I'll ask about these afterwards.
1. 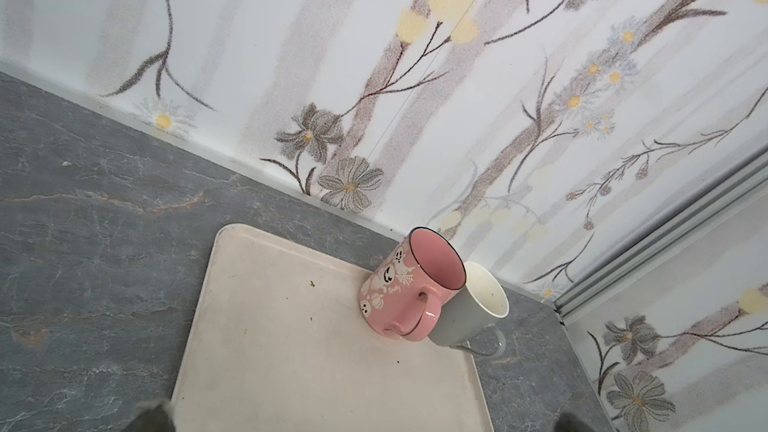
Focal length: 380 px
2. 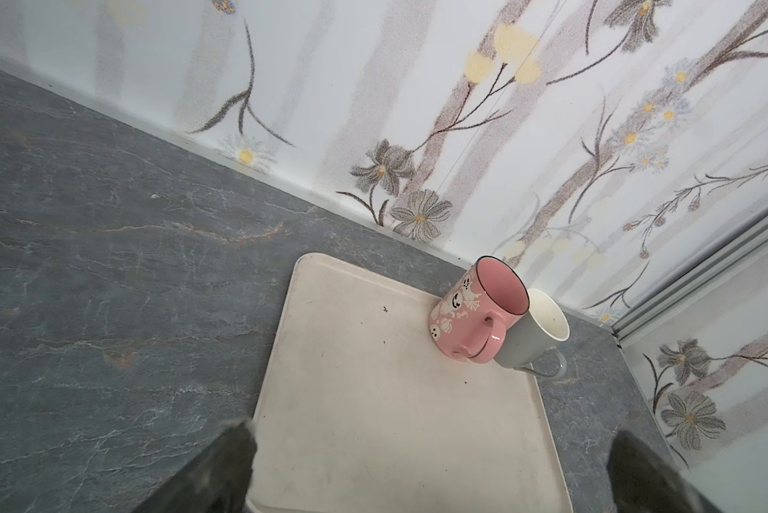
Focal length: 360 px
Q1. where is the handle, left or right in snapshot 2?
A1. Right.

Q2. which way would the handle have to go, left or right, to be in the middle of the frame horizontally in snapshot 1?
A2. Left.

